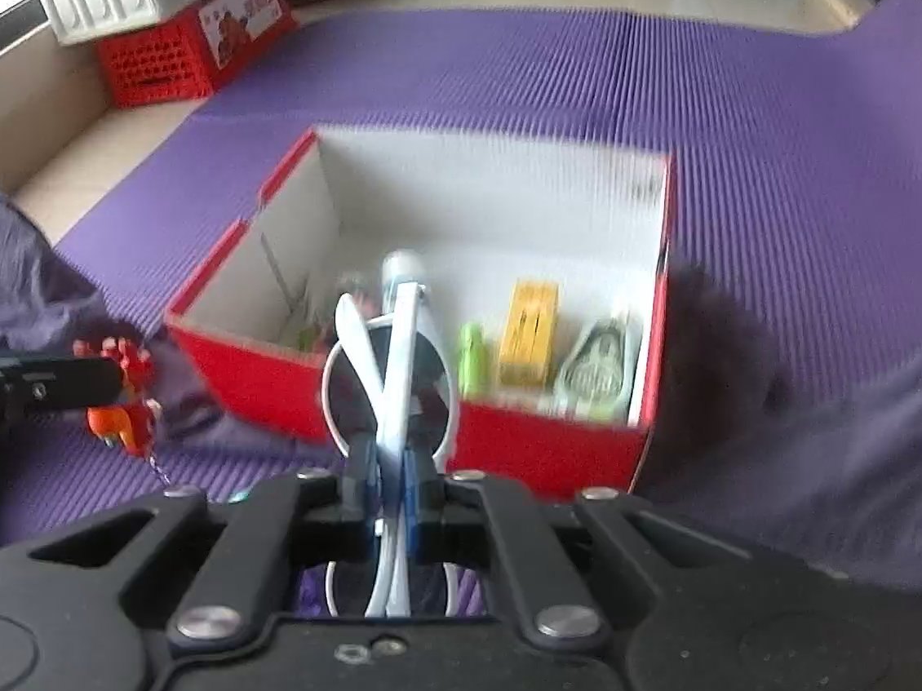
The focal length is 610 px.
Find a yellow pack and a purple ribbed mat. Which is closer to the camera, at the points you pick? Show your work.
Yellow pack: pixel (530, 339), depth ~ 38.3 cm
Purple ribbed mat: pixel (568, 68), depth ~ 76.0 cm
Depths: 38.3 < 76.0
Answer: yellow pack
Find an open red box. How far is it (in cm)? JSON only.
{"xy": [534, 443], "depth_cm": 28.5}
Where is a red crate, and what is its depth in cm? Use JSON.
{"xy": [192, 50], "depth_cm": 88.5}
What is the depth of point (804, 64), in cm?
70.0
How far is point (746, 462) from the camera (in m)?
0.297
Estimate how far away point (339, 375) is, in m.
0.151
